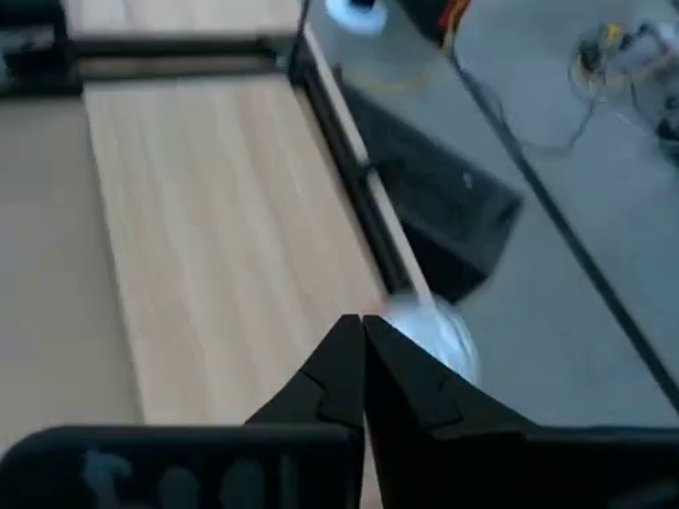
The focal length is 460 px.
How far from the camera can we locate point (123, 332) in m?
0.37

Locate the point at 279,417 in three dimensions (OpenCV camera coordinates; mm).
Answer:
(-8, 22, 60)

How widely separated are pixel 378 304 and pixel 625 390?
57.97 inches

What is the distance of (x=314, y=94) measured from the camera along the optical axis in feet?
1.73

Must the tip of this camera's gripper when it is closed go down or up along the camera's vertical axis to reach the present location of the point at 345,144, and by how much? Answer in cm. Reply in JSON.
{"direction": "up", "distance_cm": 13.9}

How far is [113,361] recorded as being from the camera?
355mm

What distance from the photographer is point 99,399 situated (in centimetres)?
33.9

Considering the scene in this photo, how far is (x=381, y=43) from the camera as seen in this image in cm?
207.6

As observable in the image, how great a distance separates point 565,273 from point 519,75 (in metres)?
1.10

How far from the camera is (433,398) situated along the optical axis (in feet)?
0.22

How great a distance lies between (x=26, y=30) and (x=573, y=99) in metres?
2.49

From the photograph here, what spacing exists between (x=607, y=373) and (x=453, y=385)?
171.5 cm

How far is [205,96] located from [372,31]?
6.057 ft

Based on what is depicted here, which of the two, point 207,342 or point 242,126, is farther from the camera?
point 242,126

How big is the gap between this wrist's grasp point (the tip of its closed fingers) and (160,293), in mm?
272

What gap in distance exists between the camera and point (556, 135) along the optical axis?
2.10 m

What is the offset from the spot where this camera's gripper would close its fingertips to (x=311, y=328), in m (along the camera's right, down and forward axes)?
(-0.027, 0.040, 0.253)

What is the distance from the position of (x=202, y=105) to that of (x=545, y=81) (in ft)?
7.54

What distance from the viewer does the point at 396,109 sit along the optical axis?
1870 mm

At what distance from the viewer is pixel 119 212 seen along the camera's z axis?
36.6 centimetres

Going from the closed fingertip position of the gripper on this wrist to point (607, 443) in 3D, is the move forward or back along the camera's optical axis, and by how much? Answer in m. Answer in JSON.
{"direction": "back", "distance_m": 0.074}

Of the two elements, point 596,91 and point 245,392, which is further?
point 596,91

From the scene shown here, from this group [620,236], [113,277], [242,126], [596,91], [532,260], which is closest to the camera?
[113,277]

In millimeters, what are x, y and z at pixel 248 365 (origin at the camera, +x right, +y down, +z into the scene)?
(-67, 81, 333)

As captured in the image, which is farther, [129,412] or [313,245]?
[313,245]

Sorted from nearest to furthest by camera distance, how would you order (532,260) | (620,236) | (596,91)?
(532,260)
(620,236)
(596,91)

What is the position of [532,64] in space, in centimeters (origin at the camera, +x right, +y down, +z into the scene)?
(96.9, -95.7, 235.4)
